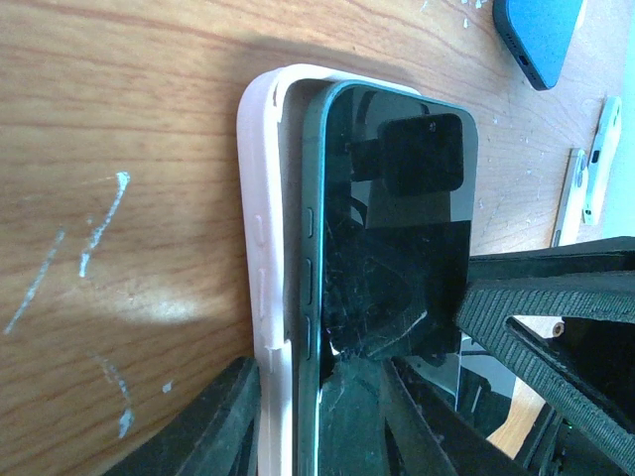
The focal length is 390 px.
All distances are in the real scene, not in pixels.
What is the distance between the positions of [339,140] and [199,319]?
0.169ft

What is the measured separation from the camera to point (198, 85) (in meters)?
0.08

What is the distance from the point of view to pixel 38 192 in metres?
0.06

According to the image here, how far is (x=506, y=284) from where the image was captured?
0.12 metres

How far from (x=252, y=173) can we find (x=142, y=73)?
0.092 feet

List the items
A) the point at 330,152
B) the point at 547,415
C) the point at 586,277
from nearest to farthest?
the point at 330,152
the point at 586,277
the point at 547,415

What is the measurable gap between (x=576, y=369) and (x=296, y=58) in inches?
5.24

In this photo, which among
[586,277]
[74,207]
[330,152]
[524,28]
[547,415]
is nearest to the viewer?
[74,207]

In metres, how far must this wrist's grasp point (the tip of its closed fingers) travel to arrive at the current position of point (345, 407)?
0.01

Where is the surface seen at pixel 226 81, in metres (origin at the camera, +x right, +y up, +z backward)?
(-0.019, 0.035, -0.085)

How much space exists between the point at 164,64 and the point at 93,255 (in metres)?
0.04

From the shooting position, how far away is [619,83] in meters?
0.55

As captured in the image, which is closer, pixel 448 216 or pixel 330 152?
pixel 330 152

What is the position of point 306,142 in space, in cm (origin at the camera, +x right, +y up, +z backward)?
(-0.2, 2.2, -8.7)

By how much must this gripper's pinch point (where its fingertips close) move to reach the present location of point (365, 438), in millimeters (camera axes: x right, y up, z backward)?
(13, -22, -15)

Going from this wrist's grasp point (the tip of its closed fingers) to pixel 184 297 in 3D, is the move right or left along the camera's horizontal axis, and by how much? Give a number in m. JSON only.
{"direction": "left", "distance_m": 0.030}

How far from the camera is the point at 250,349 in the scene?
100mm

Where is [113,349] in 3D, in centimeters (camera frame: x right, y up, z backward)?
(-3.9, -2.1, -7.5)

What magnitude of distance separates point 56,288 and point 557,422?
53.4cm

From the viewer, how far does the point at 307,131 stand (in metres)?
0.09

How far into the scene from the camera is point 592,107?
422mm

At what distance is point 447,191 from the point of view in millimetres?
120

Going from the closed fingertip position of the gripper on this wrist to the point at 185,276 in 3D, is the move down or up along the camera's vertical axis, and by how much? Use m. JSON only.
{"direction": "up", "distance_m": 0.027}

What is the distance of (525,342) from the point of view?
0.400 ft

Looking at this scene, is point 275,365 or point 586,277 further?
point 586,277

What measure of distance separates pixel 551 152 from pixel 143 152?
1.076 feet
